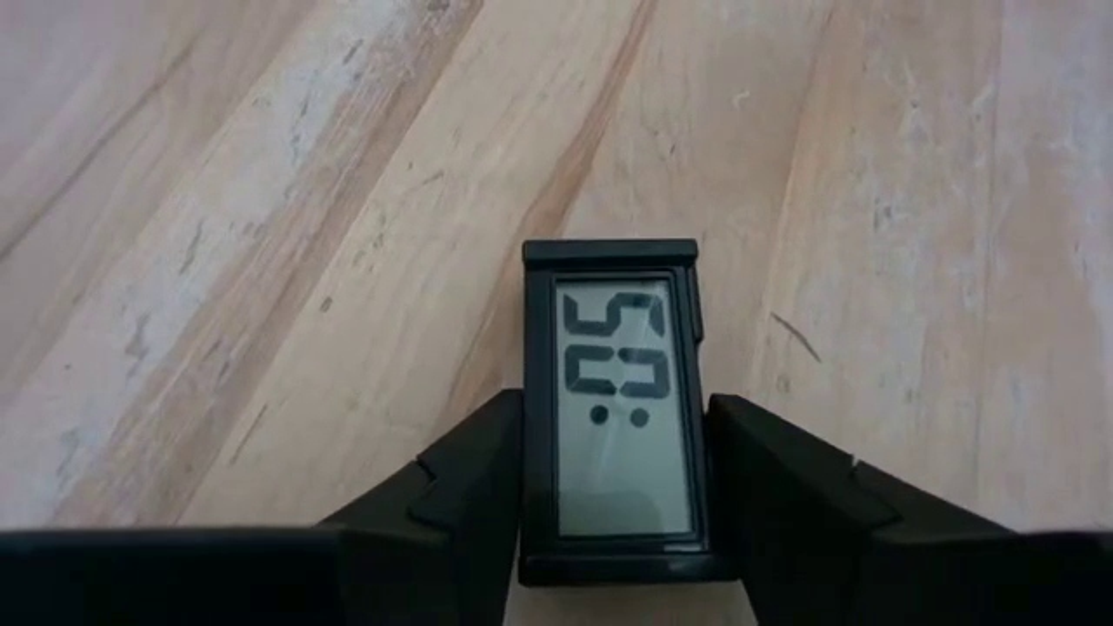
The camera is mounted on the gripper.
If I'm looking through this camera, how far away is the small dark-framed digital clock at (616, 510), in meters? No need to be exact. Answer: Close to 0.09m.
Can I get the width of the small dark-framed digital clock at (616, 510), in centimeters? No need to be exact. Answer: About 3cm, judging by the image.
